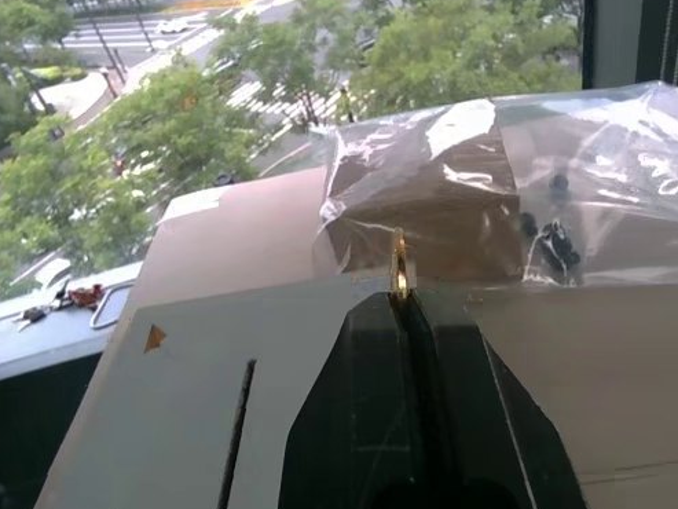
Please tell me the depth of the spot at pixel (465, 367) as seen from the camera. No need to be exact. 0.07 m
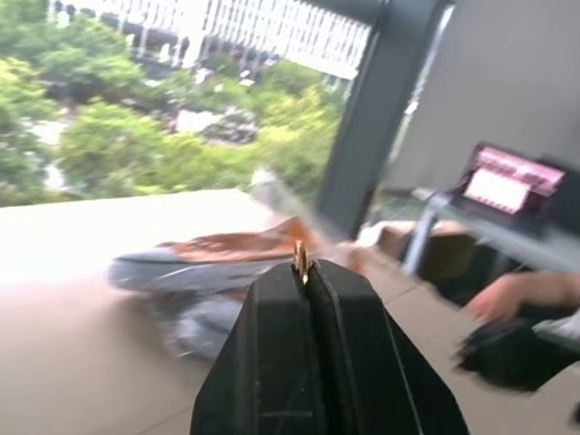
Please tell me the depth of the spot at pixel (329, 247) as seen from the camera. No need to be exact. 0.66 m
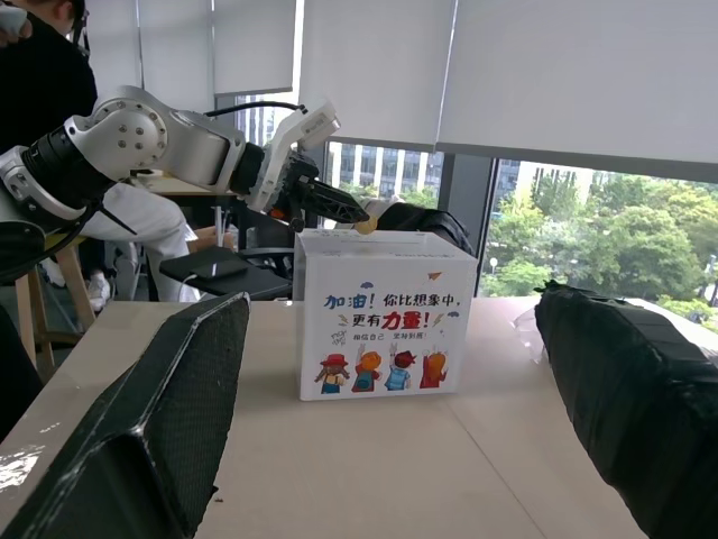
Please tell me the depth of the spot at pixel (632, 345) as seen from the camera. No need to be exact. 0.07 m
